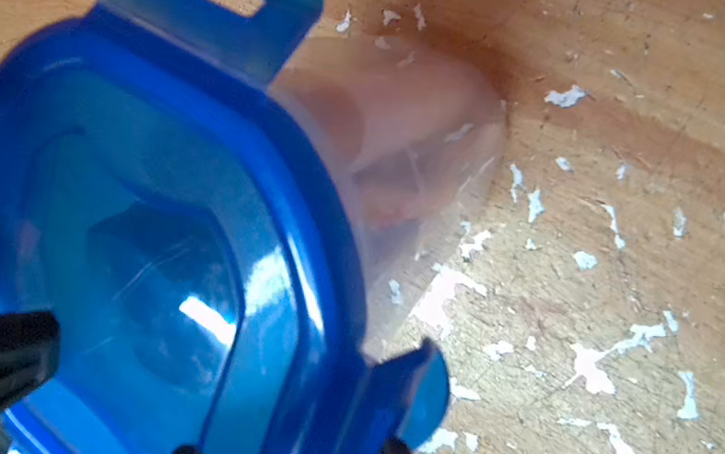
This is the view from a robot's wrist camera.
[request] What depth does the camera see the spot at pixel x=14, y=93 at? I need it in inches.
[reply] 4.1
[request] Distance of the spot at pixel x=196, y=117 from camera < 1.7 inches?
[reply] No.
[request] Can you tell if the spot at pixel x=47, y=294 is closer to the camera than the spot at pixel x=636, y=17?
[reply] Yes.
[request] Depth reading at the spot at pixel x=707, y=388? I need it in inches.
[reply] 8.3
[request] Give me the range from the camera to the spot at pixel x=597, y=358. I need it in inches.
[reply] 8.8
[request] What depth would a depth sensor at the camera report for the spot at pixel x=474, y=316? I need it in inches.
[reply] 9.3
